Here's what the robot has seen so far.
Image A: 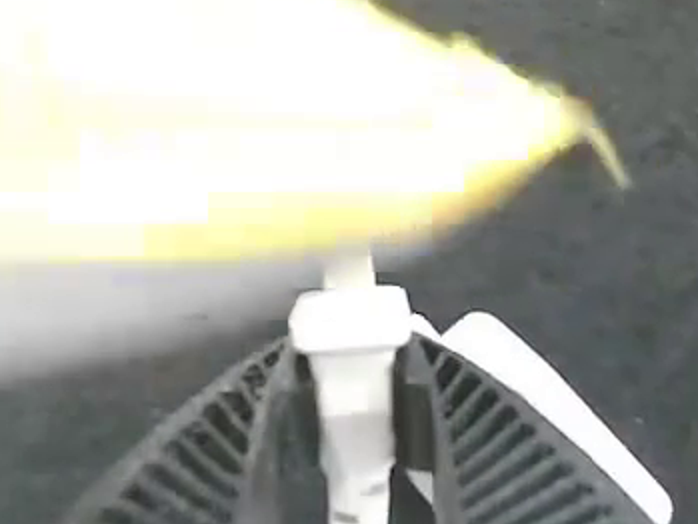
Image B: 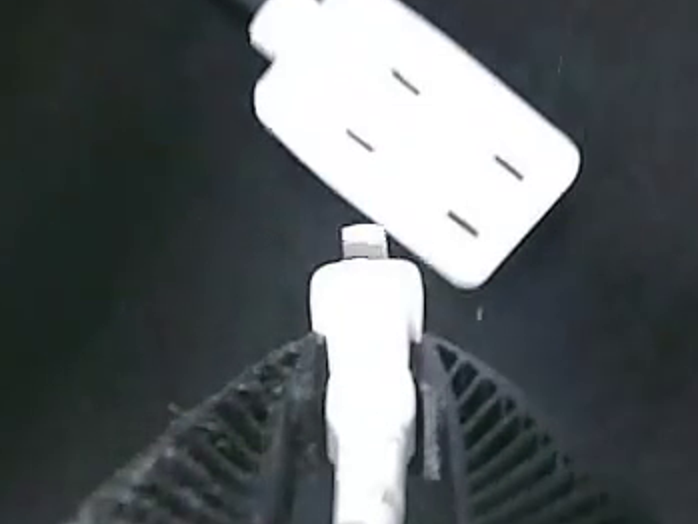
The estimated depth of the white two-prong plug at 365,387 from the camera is 12.3 centimeters.
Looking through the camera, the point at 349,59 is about 14.9 centimeters away.
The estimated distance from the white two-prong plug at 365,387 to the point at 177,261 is 6.3 centimeters.
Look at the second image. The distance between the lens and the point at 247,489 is 9.9 centimeters.
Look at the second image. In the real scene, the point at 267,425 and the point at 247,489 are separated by 1.2 centimeters, point to point.
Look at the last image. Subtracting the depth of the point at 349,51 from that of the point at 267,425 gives -3.8 centimeters.
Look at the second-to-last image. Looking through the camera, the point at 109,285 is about 17.9 centimeters away.
